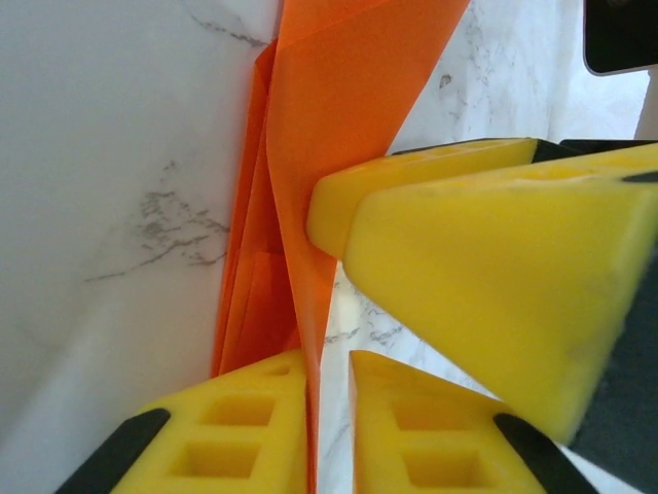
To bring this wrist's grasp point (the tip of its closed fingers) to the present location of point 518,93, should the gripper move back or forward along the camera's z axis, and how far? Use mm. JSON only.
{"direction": "forward", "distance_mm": 220}

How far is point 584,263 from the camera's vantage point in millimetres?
47

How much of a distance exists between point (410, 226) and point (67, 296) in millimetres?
49

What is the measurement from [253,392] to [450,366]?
19.8 centimetres

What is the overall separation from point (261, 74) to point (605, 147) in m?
0.091

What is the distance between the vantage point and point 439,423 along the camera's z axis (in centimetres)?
6.7

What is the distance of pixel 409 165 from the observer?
3.68 inches

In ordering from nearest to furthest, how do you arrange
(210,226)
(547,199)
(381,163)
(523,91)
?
(547,199), (210,226), (381,163), (523,91)

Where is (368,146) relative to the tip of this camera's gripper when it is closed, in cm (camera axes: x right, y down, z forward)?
(1.0, -5.7, 1.7)

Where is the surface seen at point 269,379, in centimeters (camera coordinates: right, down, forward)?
(-1.1, 2.5, 7.5)

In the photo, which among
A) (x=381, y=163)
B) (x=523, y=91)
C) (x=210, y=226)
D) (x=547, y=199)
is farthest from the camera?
(x=523, y=91)

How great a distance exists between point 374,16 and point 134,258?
3.33 inches

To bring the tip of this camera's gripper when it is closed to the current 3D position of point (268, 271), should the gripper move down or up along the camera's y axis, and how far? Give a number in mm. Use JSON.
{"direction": "up", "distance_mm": 24}

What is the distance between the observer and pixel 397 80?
117 mm

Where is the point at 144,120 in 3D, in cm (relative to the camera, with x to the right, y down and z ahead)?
(-2.9, -1.9, 6.2)

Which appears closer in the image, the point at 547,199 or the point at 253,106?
the point at 547,199

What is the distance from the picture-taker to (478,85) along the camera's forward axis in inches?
8.52

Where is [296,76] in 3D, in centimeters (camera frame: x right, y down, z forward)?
(-0.7, -3.6, 8.6)

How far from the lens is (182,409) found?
6.4 cm

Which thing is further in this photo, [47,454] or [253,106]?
[253,106]

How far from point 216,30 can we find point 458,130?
15.1 cm

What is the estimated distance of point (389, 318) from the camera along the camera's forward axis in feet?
0.504

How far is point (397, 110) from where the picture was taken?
0.120m

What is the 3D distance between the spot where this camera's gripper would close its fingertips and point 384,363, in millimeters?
18

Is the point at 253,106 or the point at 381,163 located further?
the point at 381,163

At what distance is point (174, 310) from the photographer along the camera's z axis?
71 millimetres

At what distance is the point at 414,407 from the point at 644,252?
0.139ft
